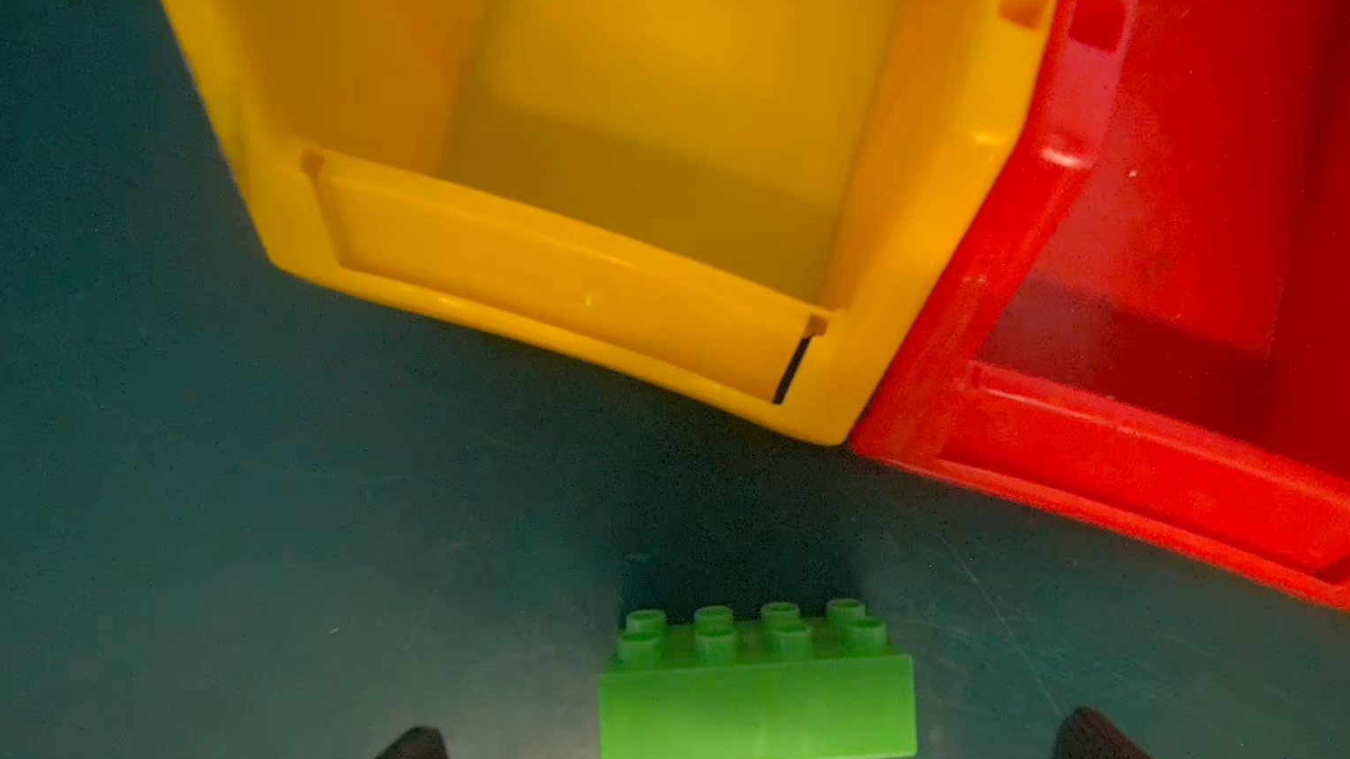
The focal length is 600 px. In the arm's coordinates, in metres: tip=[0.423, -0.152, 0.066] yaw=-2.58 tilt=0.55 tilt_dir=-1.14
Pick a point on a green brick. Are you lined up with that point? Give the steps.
Green brick: at (719, 691)
Going straight down, the gripper lands at: (727, 651)
Offset right in the image ≈ -0.002 m
Offset up in the image ≈ -0.006 m
Image right, in the arm's axes = (cos(yaw), sin(yaw)) = (cos(-2.58), sin(-2.58)) = (-0.846, -0.533)
Image up, in the arm's axes = (-sin(yaw), cos(yaw)) = (0.533, -0.846)
Move = offset right × image right + offset up × image up = -0.002 × (-0.846, -0.533) + (-0.006) × (0.533, -0.846) = (-0.002, 0.006) m
Goal = tip + move = (0.423, -0.152) + (-0.002, 0.006) = (0.421, -0.146) m
Length of the move = √((-0.002)² + 0.006²) = 0.006 m
Lined up (within 0.02 m)? 0.006 < 0.02, so yes
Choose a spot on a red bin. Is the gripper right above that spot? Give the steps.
Red bin: at (1258, 339)
Going straight down, the gripper lands at: (727, 651)
Offset right in the image ≈ 0.147 m
Offset up in the image ≈ 0.066 m
Image right, in the arm's axes = (cos(yaw), sin(yaw)) = (cos(-2.58), sin(-2.58)) = (-0.846, -0.533)
Image up, in the arm's axes = (-sin(yaw), cos(yaw)) = (0.533, -0.846)
Move = offset right × image right + offset up × image up = 0.147 × (-0.846, -0.533) + 0.066 × (0.533, -0.846) = (-0.089, -0.134) m
Goal = tip + move = (0.423, -0.152) + (-0.089, -0.134) = (0.334, -0.286) m
Length of the move = √((-0.089)² + (-0.134)²) = 0.161 m
Lined up (within 0.02 m)? 0.161 ≥ 0.02, so no
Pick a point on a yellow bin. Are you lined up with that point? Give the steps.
Yellow bin: at (612, 80)
Going straight down, the gripper lands at: (727, 651)
Offset right in the image ≈ -0.028 m
Offset up in the image ≈ 0.128 m
Image right, in the arm's axes = (cos(yaw), sin(yaw)) = (cos(-2.58), sin(-2.58)) = (-0.846, -0.533)
Image up, in the arm's axes = (-sin(yaw), cos(yaw)) = (0.533, -0.846)
Move = offset right × image right + offset up × image up = -0.028 × (-0.846, -0.533) + 0.128 × (0.533, -0.846) = (0.092, -0.093) m
Goal = tip + move = (0.423, -0.152) + (0.092, -0.093) = (0.515, -0.245) m
Length of the move = √(0.092² + (-0.093)²) = 0.131 m
Lined up (within 0.02 m)? 0.131 ≥ 0.02, so no
